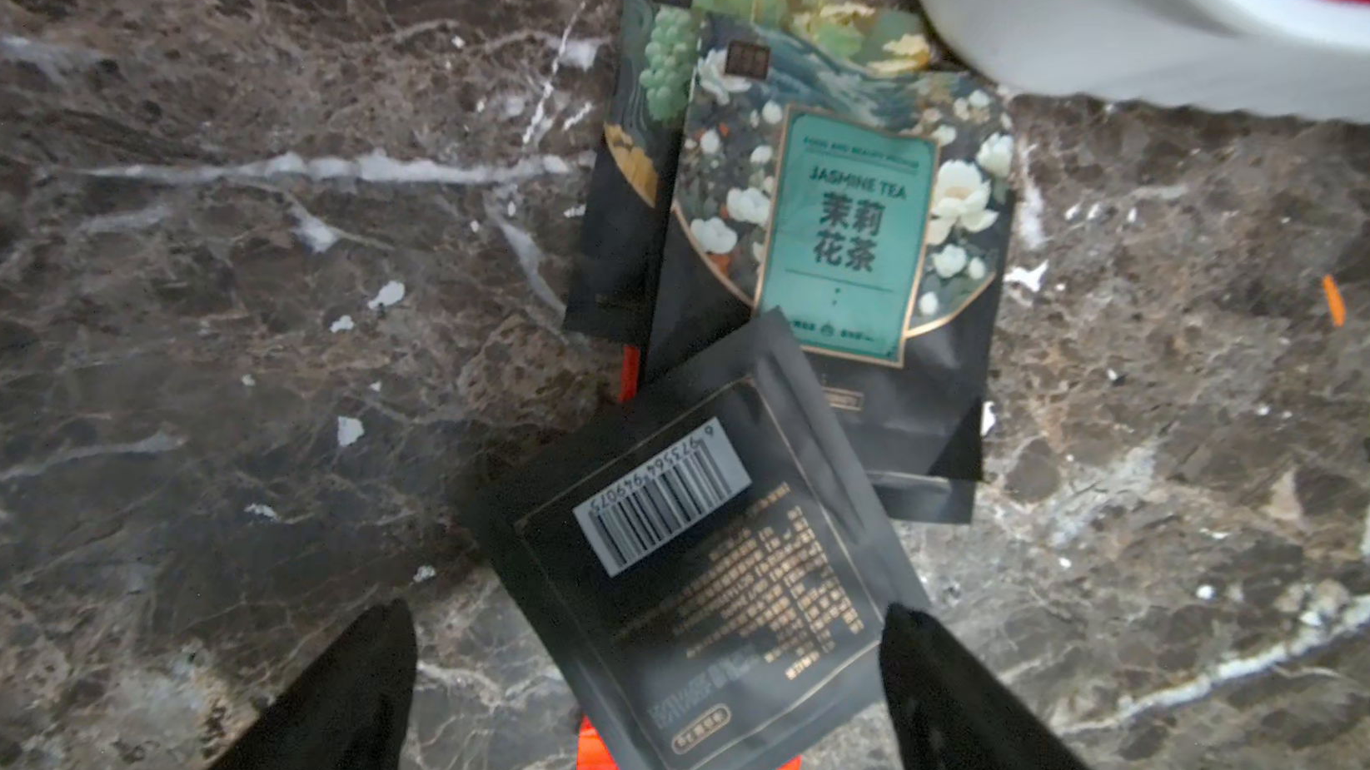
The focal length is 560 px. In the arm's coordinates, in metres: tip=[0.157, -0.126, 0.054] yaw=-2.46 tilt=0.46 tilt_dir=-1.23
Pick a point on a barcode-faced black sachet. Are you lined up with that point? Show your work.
Barcode-faced black sachet: at (706, 569)
Going straight down, the gripper lands at: (642, 568)
Error right in the image ≈ 0.014 m
Error up in the image ≈ -0.001 m
Image right, in the arm's axes = (cos(yaw), sin(yaw)) = (cos(-2.46), sin(-2.46)) = (-0.777, -0.630)
Image up, in the arm's axes = (-sin(yaw), cos(yaw)) = (0.630, -0.777)
Move = error right × image right + error up × image up = 0.014 × (-0.777, -0.630) + (-0.001) × (0.630, -0.777) = (-0.012, -0.008) m
Goal = tip + move = (0.157, -0.126) + (-0.012, -0.008) = (0.145, -0.134) m
Length of the move = √((-0.012)² + (-0.008)²) = 0.014 m
Lined up (within 0.02 m)? 0.014 < 0.02, so yes
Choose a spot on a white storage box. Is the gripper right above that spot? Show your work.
White storage box: at (1044, 8)
Going straight down, the gripper lands at: (642, 568)
Error right in the image ≈ 0.078 m
Error up in the image ≈ 0.107 m
Image right, in the arm's axes = (cos(yaw), sin(yaw)) = (cos(-2.46), sin(-2.46)) = (-0.777, -0.630)
Image up, in the arm's axes = (-sin(yaw), cos(yaw)) = (0.630, -0.777)
Move = error right × image right + error up × image up = 0.078 × (-0.777, -0.630) + 0.107 × (0.630, -0.777) = (0.007, -0.132) m
Goal = tip + move = (0.157, -0.126) + (0.007, -0.132) = (0.164, -0.258) m
Length of the move = √(0.007² + (-0.132)²) = 0.132 m
Lined up (within 0.02 m)? 0.132 ≥ 0.02, so no
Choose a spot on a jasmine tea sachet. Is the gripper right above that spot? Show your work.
Jasmine tea sachet: at (844, 224)
Going straight down, the gripper lands at: (642, 568)
Error right in the image ≈ 0.046 m
Error up in the image ≈ 0.069 m
Image right, in the arm's axes = (cos(yaw), sin(yaw)) = (cos(-2.46), sin(-2.46)) = (-0.777, -0.630)
Image up, in the arm's axes = (-sin(yaw), cos(yaw)) = (0.630, -0.777)
Move = error right × image right + error up × image up = 0.046 × (-0.777, -0.630) + 0.069 × (0.630, -0.777) = (0.008, -0.083) m
Goal = tip + move = (0.157, -0.126) + (0.008, -0.083) = (0.165, -0.209) m
Length of the move = √(0.008² + (-0.083)²) = 0.083 m
Lined up (within 0.02 m)? 0.083 ≥ 0.02, so no
